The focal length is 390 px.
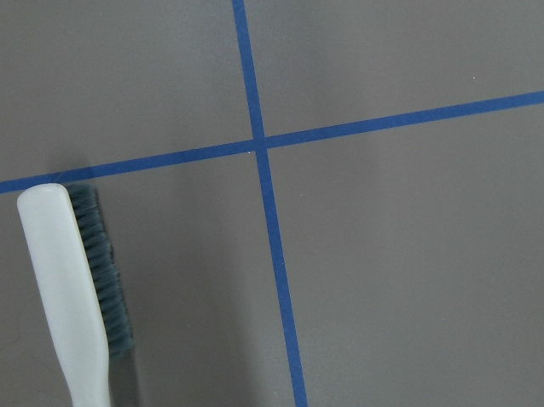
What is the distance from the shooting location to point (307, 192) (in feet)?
1.08

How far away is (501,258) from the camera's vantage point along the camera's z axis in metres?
0.32

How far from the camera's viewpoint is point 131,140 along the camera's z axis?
33.4cm

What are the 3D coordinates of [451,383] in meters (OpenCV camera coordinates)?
(0.147, 0.148, 0.322)

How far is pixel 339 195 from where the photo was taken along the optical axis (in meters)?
0.33

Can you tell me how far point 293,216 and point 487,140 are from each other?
0.17 meters

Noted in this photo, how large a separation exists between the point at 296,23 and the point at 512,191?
22.7 cm

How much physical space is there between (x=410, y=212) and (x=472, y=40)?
0.15 meters

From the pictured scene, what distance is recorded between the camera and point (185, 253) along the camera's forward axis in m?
0.33

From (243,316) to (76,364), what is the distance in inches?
5.00

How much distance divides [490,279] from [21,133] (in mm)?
413

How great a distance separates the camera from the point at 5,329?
336 mm

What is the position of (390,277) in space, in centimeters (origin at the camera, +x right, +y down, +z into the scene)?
(9.8, 6.1, 32.6)

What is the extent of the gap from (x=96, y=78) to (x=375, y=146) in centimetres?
24.3

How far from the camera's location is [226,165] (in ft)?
1.09

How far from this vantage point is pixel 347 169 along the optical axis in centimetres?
32.8

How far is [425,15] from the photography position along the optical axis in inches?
12.90

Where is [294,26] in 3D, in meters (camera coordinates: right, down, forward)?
(0.019, -0.149, 0.331)
